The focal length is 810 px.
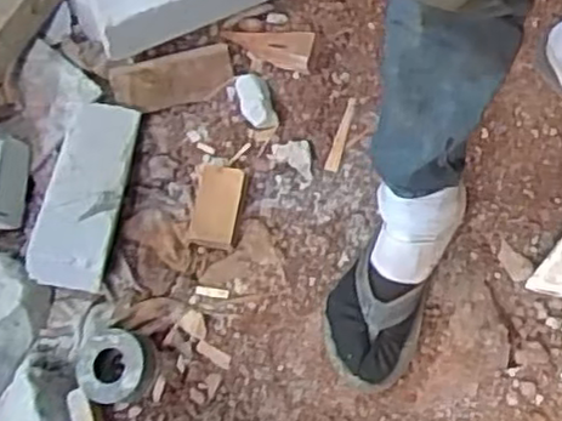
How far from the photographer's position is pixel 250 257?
993 mm

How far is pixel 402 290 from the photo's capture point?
904 mm

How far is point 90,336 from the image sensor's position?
97.9 centimetres

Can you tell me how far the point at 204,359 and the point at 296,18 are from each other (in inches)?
17.90

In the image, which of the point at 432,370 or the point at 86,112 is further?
the point at 86,112

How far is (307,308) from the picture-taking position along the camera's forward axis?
0.979 metres

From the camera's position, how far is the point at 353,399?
94.0 cm

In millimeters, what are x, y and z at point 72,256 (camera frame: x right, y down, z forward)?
(-220, 49, 917)

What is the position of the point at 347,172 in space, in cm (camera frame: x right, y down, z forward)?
(8.5, -4.8, 102.5)

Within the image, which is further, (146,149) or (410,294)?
(146,149)

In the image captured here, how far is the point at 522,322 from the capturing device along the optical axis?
96.3 centimetres

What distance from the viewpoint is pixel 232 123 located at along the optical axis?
1.042 metres

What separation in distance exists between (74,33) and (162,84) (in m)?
0.135

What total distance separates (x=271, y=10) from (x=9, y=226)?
1.380 ft

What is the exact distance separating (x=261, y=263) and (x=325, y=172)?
5.55 inches

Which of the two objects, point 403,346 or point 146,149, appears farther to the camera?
point 146,149

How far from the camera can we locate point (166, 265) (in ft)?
3.262

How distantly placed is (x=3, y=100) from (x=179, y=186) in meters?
0.228

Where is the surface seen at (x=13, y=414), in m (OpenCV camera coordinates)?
(-0.282, 0.218, 0.935)

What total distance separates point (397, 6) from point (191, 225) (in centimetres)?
44.4

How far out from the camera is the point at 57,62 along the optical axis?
106.4cm
